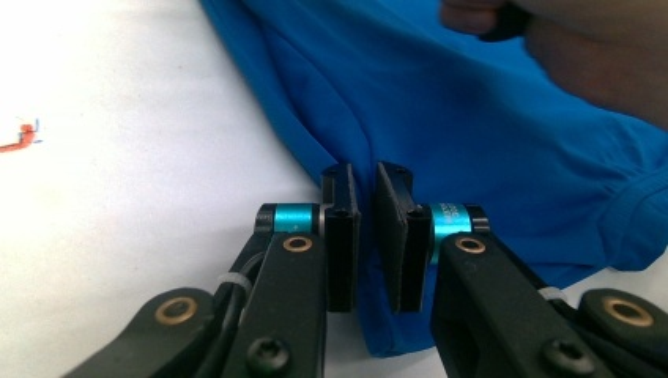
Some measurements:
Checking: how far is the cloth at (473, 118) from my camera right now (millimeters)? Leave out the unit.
147
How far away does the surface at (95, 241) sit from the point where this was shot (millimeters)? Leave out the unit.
90
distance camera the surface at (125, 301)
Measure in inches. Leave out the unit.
3.3
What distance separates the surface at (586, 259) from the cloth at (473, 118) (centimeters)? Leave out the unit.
6.8
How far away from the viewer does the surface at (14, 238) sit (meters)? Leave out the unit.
0.086
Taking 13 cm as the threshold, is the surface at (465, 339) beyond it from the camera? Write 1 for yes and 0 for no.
0
